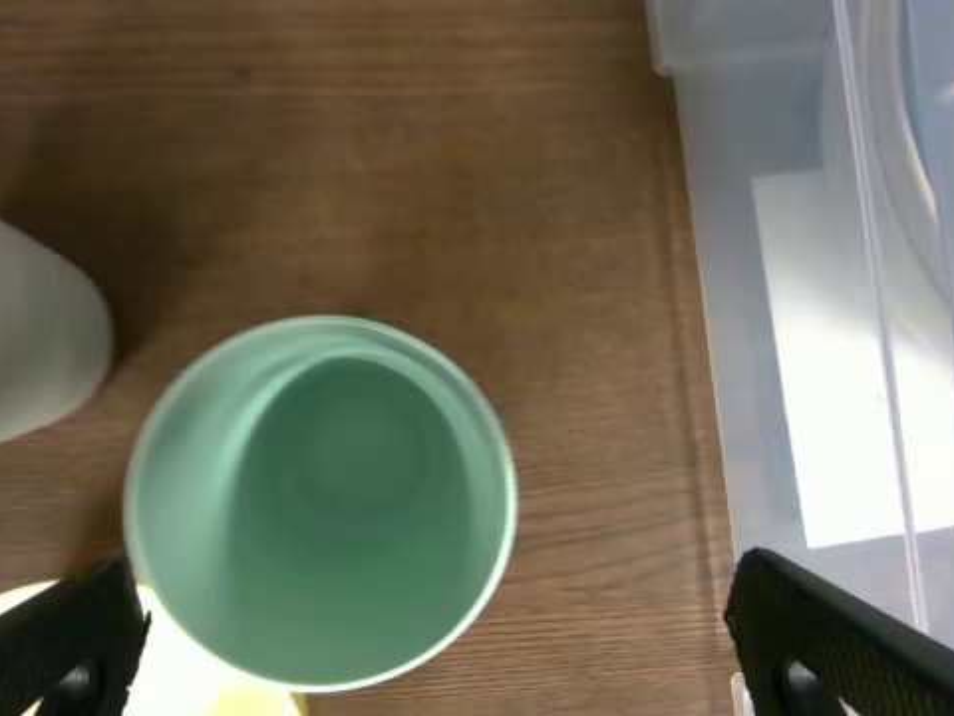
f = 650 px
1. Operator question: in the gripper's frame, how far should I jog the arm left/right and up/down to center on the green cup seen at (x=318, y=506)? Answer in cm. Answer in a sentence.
To center the green cup seen at (x=318, y=506) on the tool axis, the gripper moves 4.0 cm to the left and 6.4 cm down.
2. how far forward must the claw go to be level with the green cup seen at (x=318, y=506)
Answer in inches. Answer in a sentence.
In the pointing direction, the distance still to close between the jaws and the green cup seen at (x=318, y=506) is 3.9 in.
